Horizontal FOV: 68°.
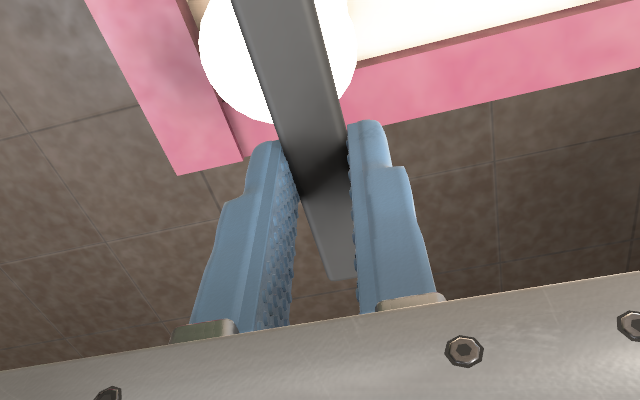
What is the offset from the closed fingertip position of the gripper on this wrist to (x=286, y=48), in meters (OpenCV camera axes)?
(-0.009, -0.025, -0.030)

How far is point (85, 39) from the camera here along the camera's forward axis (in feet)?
4.18

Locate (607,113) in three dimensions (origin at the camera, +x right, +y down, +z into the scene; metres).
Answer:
(0.834, -0.251, 1.387)

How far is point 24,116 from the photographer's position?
1.41m

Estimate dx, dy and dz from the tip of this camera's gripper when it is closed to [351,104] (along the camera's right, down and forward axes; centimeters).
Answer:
(2.8, -7.3, 28.3)

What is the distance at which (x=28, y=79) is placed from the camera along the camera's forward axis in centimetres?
134.2

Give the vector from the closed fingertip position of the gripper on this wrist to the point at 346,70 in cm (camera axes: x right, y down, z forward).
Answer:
(1.6, -6.6, 14.3)

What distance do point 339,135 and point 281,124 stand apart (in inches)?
0.67

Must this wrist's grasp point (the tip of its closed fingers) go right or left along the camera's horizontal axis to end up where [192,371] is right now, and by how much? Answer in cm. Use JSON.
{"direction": "left", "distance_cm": 1.9}

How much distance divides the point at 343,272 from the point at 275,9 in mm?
93

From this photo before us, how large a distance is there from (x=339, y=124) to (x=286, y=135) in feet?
0.05

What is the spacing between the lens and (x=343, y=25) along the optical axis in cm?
28.0

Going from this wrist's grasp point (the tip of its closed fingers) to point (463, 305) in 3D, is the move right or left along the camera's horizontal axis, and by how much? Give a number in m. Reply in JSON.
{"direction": "right", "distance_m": 0.019}

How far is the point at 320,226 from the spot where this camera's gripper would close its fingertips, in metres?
0.02

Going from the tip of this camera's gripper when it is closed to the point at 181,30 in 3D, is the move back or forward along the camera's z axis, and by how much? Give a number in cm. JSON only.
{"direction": "forward", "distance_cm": 23.8}

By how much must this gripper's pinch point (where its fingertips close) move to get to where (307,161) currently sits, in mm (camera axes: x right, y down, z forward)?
(-4, 2, -10)

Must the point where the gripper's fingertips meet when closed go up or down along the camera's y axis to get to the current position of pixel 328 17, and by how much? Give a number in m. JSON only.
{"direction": "up", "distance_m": 0.092}

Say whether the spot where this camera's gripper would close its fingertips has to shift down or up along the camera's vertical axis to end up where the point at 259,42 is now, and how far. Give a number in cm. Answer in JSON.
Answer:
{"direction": "up", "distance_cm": 2.7}

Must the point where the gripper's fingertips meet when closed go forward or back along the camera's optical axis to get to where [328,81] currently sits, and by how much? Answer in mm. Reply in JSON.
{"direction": "back", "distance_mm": 24}

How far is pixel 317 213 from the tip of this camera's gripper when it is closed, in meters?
0.02
